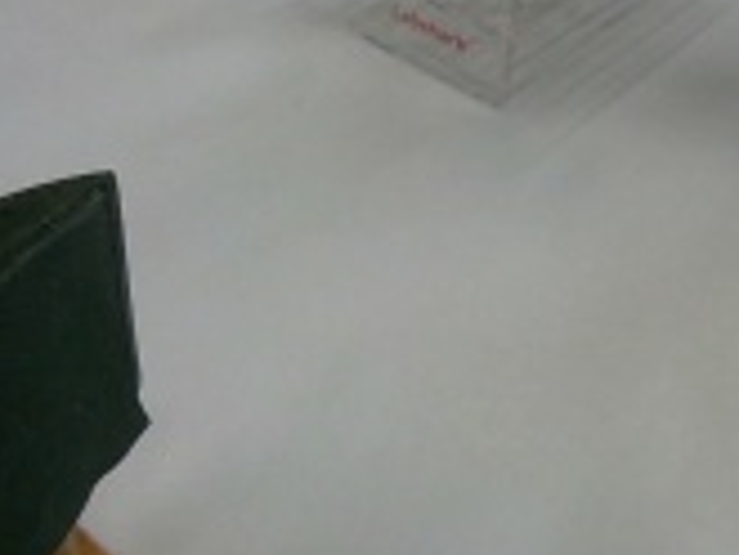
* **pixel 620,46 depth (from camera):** 0.40m
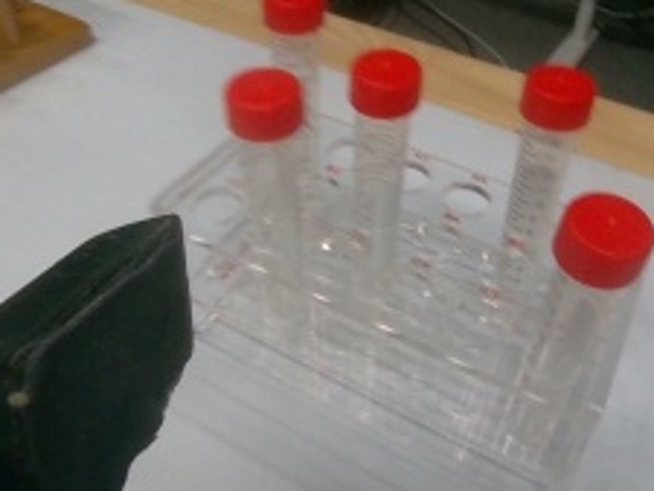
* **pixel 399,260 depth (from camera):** 0.20m
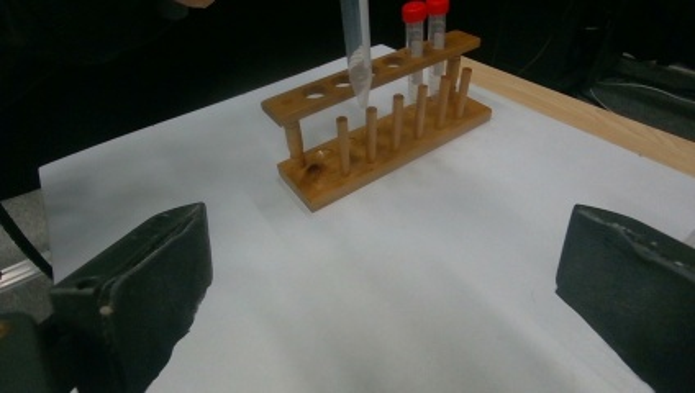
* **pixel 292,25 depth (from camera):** 1.05m
